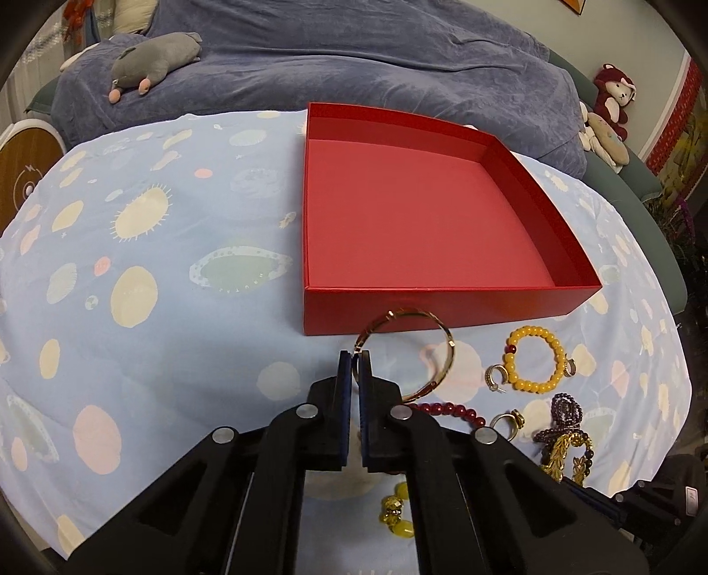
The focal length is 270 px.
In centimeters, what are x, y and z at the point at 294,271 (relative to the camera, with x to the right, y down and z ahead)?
(-4.0, -1.1, 17.9)

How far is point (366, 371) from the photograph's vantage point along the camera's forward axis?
0.107 meters

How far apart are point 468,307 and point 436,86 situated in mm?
948

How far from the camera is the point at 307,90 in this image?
0.621 metres

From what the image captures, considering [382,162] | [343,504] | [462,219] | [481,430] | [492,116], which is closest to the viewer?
[481,430]

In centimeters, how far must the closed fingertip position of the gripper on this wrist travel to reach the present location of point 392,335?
4.1

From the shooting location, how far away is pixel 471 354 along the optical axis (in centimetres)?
16.5

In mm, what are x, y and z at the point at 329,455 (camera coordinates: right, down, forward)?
(-7, 48, 68)

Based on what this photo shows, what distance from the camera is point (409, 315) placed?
146 mm

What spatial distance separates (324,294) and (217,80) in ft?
2.856

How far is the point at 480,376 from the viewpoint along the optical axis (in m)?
0.158

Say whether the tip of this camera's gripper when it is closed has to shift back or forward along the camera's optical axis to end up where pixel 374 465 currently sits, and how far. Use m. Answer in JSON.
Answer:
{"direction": "back", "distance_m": 0.063}

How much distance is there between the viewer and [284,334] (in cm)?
15.4

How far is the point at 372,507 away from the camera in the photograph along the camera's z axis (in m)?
0.107

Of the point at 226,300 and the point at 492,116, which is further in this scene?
the point at 492,116

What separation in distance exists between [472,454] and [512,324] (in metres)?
0.151

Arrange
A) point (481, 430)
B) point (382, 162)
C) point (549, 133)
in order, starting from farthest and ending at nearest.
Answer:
point (549, 133)
point (382, 162)
point (481, 430)

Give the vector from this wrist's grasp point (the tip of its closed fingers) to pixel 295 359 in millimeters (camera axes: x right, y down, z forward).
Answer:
(-33, 6, 16)

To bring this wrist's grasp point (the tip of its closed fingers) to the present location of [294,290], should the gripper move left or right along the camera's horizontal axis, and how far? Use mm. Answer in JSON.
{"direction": "left", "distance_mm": 38}

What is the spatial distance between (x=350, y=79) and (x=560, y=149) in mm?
886

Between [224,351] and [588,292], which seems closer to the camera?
[224,351]

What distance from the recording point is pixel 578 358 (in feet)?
0.579

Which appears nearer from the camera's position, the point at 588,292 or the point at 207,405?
the point at 207,405

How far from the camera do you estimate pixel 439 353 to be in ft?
0.530

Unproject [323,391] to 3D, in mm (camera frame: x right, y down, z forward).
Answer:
(-12, 39, 95)

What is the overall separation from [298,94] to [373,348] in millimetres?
769

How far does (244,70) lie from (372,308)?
3.025 ft
